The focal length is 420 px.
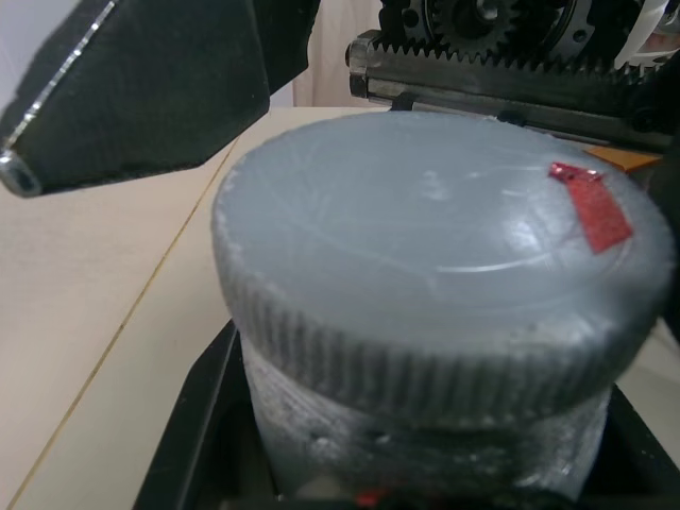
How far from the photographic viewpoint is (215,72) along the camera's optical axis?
0.209ft

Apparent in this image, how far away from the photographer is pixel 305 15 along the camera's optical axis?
0.283 feet

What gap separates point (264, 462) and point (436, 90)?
8.6cm

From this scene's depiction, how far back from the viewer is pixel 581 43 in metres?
0.088

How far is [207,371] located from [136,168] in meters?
0.033

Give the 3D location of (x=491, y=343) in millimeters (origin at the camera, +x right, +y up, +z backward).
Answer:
(17, -10, -46)

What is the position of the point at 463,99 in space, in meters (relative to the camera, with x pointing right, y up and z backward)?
(0.029, 0.037, -0.097)

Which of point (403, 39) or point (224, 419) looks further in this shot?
point (403, 39)

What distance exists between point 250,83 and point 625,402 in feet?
0.265

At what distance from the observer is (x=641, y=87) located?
3.24 inches

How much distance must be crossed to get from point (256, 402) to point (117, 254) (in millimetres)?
343

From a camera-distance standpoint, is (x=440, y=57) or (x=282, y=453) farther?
(x=440, y=57)

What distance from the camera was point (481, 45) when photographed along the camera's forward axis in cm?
9.1

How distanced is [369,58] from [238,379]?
8.2 centimetres

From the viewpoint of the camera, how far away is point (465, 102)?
97 mm

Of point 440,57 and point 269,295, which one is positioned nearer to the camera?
point 269,295

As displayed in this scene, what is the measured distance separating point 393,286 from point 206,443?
0.111 feet

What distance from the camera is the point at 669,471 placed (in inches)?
2.27

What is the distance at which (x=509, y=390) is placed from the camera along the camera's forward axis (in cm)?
4.6

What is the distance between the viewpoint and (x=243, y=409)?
0.064 m

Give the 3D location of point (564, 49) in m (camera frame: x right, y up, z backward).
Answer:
(0.048, 0.044, -0.087)
